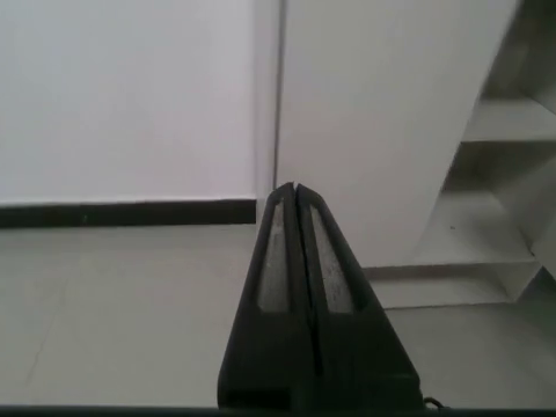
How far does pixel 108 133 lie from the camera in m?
0.674

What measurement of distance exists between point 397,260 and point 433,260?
74 mm

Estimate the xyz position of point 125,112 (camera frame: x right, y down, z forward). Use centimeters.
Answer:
(-27.0, -16.9, 65.5)

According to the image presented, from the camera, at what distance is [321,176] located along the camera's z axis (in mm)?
486

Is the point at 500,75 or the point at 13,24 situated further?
the point at 500,75

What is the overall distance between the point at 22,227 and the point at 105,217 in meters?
0.175

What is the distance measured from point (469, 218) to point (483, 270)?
13.9cm

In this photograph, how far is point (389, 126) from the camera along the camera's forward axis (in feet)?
1.489

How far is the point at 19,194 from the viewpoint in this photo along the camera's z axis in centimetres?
72.2

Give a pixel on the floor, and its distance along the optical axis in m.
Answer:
(68, 313), 0.655 m

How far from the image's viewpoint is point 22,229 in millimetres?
766

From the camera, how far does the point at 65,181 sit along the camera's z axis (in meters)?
0.718

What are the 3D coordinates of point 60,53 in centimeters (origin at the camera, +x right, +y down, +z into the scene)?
(-34.8, -24.7, 58.7)

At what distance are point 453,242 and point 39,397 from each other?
2.360 ft

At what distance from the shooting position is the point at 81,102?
0.635 meters

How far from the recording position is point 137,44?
1.947 ft

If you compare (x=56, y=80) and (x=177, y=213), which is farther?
(x=177, y=213)
